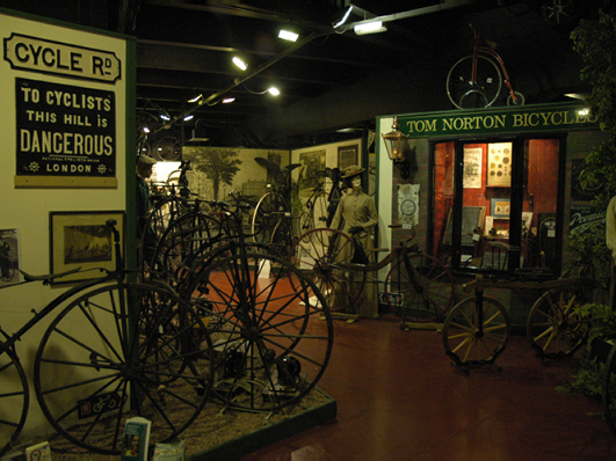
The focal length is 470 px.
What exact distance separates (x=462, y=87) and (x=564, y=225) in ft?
8.91

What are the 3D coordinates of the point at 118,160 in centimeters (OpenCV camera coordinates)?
(-126, -47, 312)

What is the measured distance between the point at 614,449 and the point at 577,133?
3.51m

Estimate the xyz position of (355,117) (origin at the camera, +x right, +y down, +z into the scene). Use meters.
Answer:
(0.93, -2.22, 9.29)

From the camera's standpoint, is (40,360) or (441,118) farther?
(441,118)

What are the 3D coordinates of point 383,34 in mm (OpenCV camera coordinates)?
(1143, -2985, 7185)

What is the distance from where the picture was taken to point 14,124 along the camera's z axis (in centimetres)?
273

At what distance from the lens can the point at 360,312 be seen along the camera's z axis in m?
6.28

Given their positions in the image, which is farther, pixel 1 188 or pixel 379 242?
pixel 379 242

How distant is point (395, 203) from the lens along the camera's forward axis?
6236 millimetres

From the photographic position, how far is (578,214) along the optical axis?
5.41 m

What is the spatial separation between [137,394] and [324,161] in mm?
7001

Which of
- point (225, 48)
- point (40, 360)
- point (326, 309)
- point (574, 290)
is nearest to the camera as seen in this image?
point (40, 360)

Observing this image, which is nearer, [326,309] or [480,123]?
[326,309]

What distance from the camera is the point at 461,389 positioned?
4048mm

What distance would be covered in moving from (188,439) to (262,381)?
0.83 metres

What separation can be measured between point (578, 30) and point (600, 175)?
1446 millimetres

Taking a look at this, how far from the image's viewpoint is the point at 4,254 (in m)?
2.72

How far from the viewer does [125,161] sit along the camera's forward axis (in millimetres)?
3157

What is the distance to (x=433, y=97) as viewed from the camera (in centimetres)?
767

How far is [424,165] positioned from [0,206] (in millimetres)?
4751

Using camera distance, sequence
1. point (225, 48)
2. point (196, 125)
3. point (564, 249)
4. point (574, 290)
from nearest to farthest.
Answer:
point (574, 290)
point (564, 249)
point (225, 48)
point (196, 125)

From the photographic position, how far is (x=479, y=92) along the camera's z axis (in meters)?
6.71
